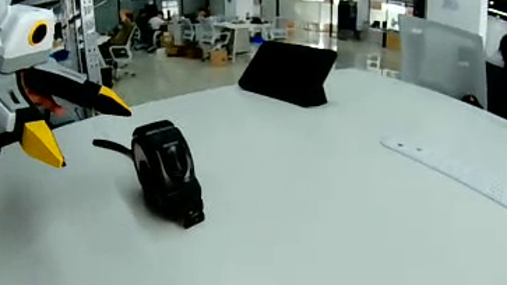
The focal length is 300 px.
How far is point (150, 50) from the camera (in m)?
5.248
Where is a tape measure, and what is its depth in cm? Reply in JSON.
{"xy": [168, 169], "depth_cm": 29.0}
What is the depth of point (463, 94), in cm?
87.2
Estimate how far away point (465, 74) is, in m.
0.857
